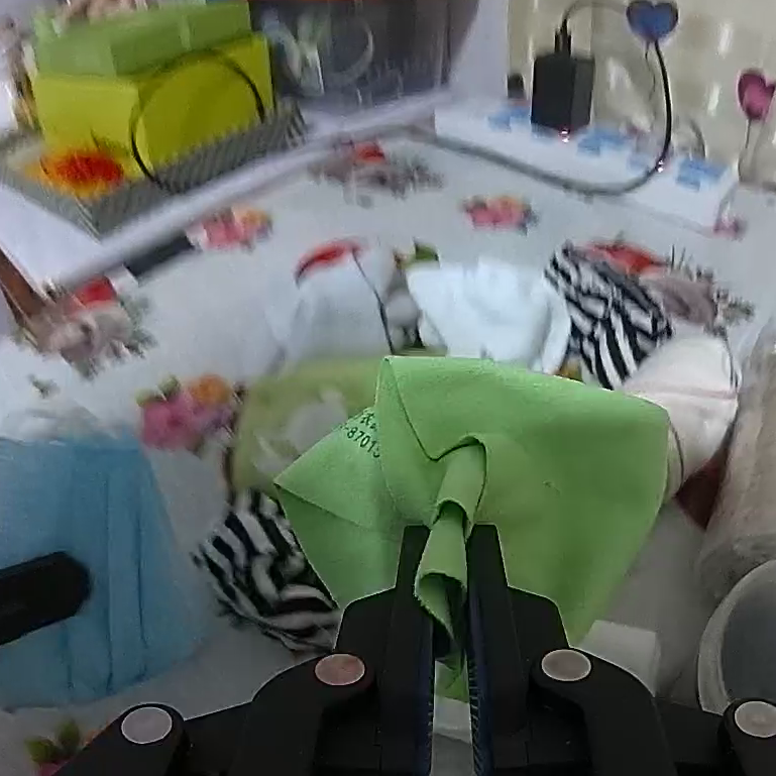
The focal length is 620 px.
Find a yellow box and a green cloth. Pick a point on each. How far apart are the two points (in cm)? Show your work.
Yellow box: pixel (195, 101), depth ≈ 45.2 cm
Green cloth: pixel (559, 461), depth ≈ 13.0 cm
Gap in the image plane ≈ 34.6 cm
Depth gap = 45.2 - 13.0 = 32.2 cm
Distance = √(gap in the image plane² + depth gap²) = √(34.6² + 32.2²) = 47.3 cm
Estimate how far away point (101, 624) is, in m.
0.150
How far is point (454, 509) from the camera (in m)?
0.114
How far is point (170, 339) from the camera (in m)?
0.322
